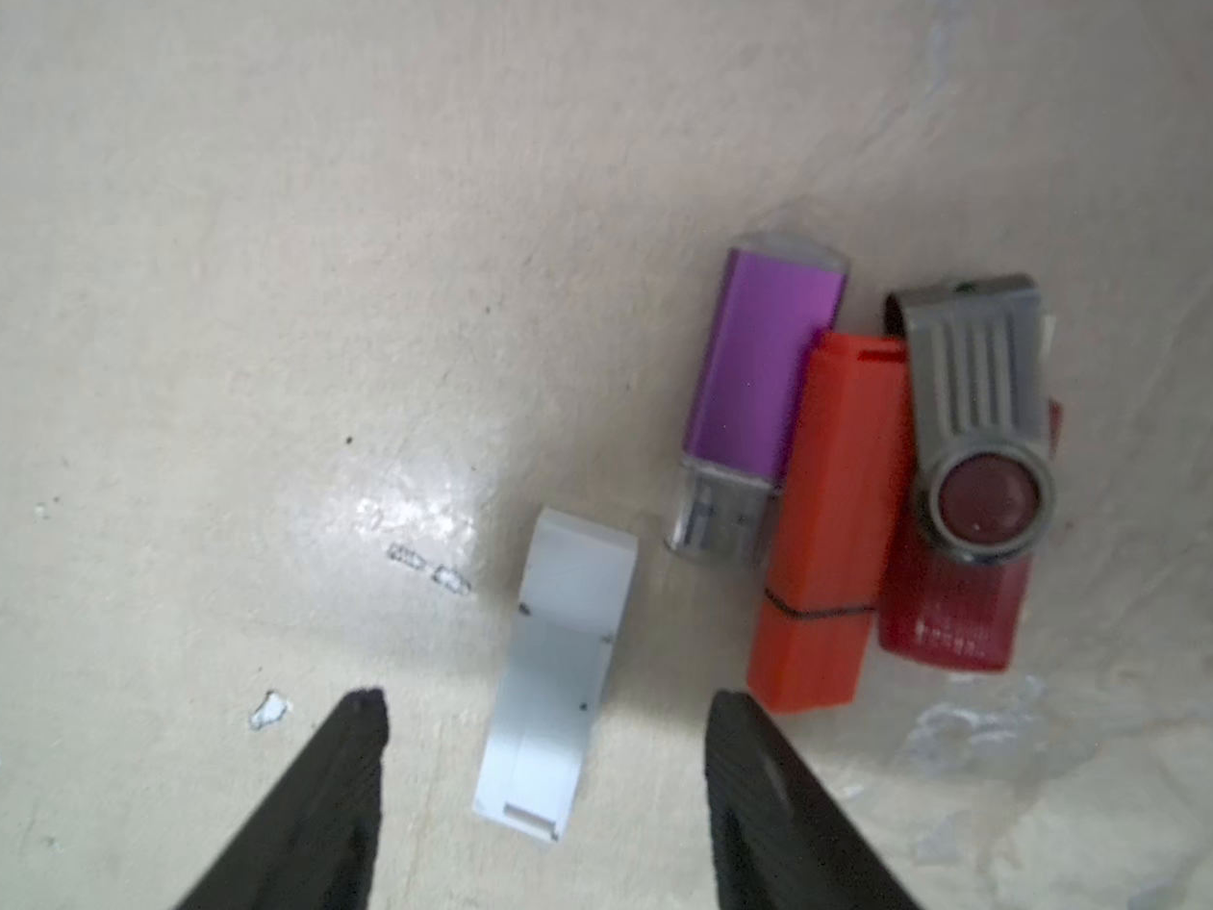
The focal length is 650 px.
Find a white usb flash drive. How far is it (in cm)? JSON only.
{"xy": [558, 671], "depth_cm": 11.6}
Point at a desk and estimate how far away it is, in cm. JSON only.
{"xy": [135, 195], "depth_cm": 12.3}
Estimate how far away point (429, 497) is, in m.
0.12
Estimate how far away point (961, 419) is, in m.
0.09
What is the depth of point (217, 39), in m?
0.12
